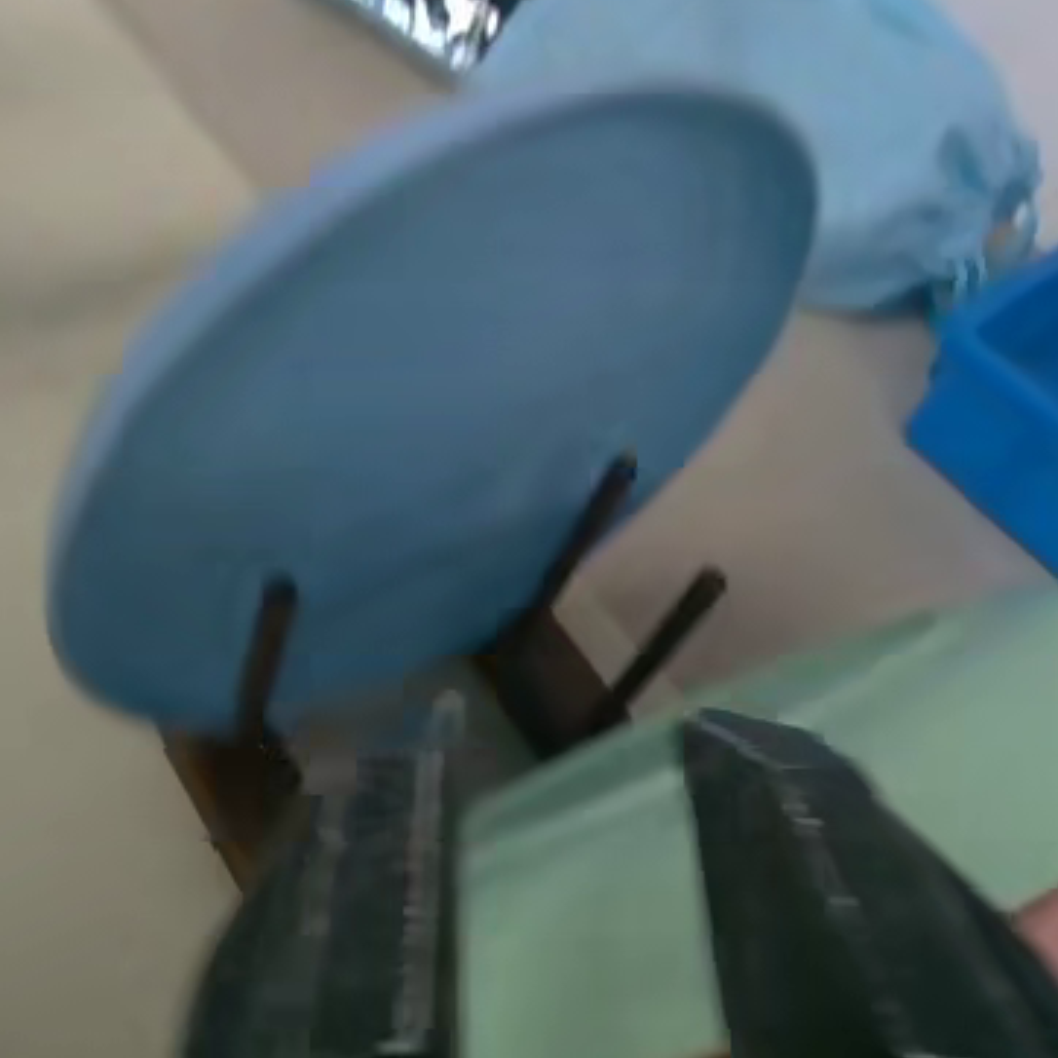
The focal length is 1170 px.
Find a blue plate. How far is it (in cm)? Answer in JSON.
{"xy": [533, 287], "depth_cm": 21.8}
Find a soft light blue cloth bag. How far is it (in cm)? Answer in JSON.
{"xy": [773, 1], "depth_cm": 52.9}
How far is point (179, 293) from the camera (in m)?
0.173
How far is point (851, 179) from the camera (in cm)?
47.7
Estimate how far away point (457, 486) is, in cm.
26.0
